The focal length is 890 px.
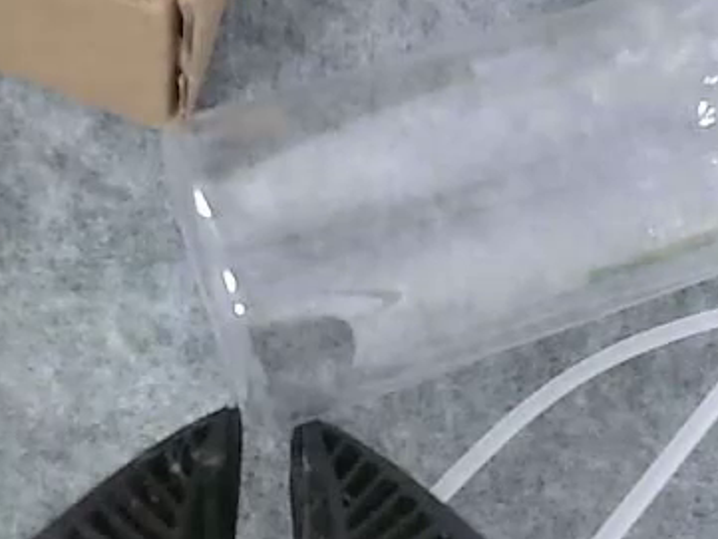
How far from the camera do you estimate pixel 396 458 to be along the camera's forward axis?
14.0 cm

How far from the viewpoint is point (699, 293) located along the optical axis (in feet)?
0.497

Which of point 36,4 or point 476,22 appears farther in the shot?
point 476,22

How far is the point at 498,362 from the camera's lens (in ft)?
0.473

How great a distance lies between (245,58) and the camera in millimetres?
143

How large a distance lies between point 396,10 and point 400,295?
48mm

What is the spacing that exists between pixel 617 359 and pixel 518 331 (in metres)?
0.018

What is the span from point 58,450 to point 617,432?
0.088 metres

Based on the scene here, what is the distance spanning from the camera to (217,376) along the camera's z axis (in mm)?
136

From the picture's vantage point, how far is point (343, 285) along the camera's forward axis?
13.2cm

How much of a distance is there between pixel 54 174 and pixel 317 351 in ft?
0.157

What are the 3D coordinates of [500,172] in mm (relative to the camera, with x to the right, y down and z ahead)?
(22, -15, 138)

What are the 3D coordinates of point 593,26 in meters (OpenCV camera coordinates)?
(0.039, -0.040, 0.150)

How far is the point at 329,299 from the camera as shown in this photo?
13.2cm

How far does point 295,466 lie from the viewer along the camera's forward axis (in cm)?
12.0

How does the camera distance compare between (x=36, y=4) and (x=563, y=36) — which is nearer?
(x=36, y=4)

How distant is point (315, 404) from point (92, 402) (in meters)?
0.033

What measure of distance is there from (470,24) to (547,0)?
0.047 ft

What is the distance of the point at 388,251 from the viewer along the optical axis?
0.438 ft

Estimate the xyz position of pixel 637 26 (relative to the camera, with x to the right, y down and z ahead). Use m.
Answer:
(0.046, -0.040, 0.150)
